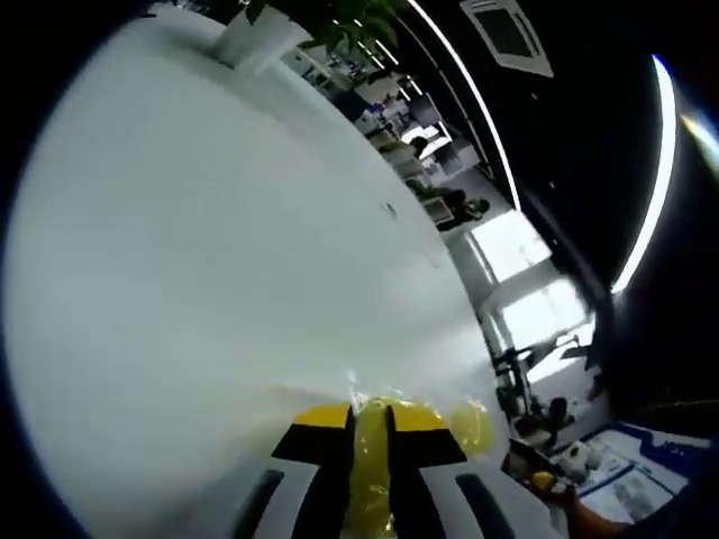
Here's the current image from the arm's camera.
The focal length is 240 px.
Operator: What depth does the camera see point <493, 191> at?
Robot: 4.889 meters
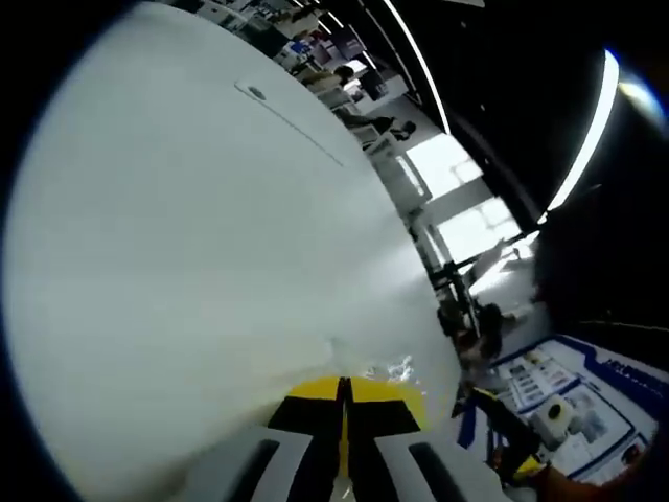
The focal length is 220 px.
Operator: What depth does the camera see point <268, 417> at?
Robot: 0.094 meters
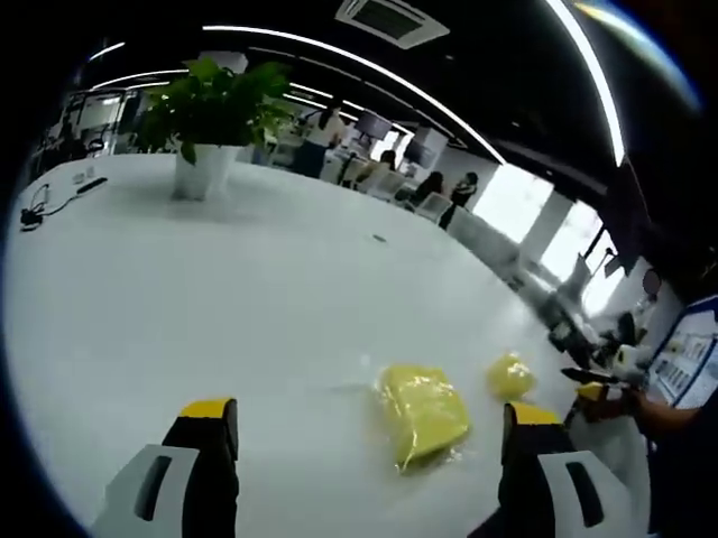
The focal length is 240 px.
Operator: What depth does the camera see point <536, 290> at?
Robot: 1.797 meters
